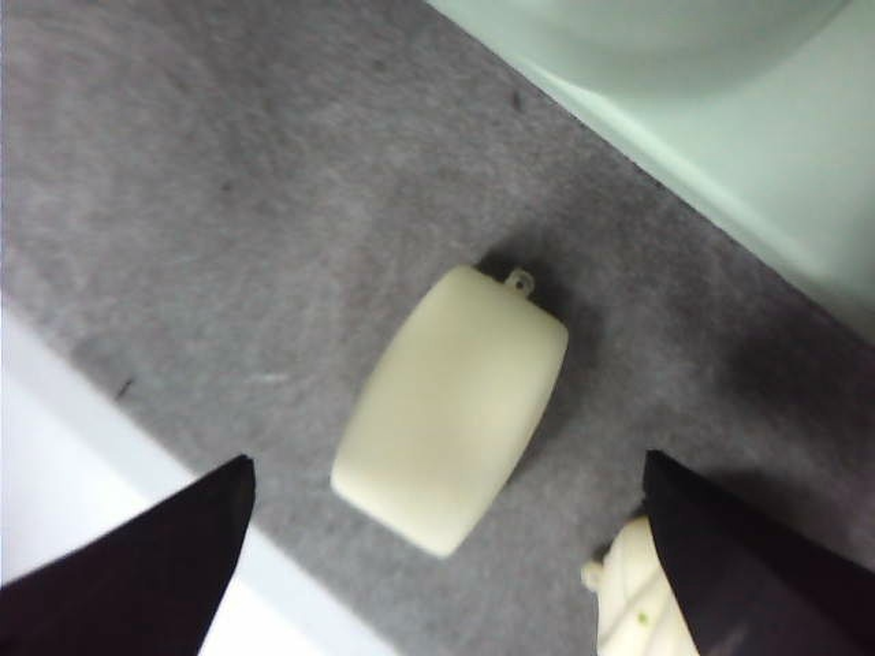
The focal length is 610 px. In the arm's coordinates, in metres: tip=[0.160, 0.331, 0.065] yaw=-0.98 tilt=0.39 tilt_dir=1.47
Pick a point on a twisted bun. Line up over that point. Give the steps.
Twisted bun: at (632, 602)
Spot straight below the gripper: (458, 467)
Error right in the picture ~ 0.036 m
Error up in the picture ~ -0.036 m
Picture right, in the arm's axes = (cos(yaw), sin(yaw)) = (cos(-0.98), sin(-0.98)) = (0.557, -0.830)
Picture up, in the arm's axes = (-sin(yaw), cos(yaw)) = (0.830, 0.557)
Move = error right * picture right + error up * picture up = 0.036 * (0.557, -0.830) + (-0.036) * (0.830, 0.557) = (-0.010, -0.050) m
Target = tip + move = (0.160, 0.331) + (-0.010, -0.050) = (0.150, 0.281) m
Distance to move = sqrt((-0.010)**2 + (-0.050)**2) = 0.051 m
Lined up already (within 0.02 m)? 0.051 >= 0.02, so no
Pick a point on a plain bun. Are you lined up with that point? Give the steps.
Plain bun: at (451, 412)
Spot straight below the gripper: (458, 467)
Error right in the picture ~ -0.001 m
Error up in the picture ~ 0.011 m
Picture right, in the arm's axes = (cos(yaw), sin(yaw)) = (cos(-0.98), sin(-0.98)) = (0.557, -0.830)
Picture up, in the arm's axes = (-sin(yaw), cos(yaw)) = (0.830, 0.557)
Move = error right * picture right + error up * picture up = -0.001 * (0.557, -0.830) + 0.011 * (0.830, 0.557) = (0.009, 0.007) m
Target = tip + move = (0.160, 0.331) + (0.009, 0.007) = (0.169, 0.338) m
Distance to move = sqrt(0.009**2 + 0.007**2) = 0.011 m
Lined up (within 0.02 m)? 0.011 < 0.02, so yes
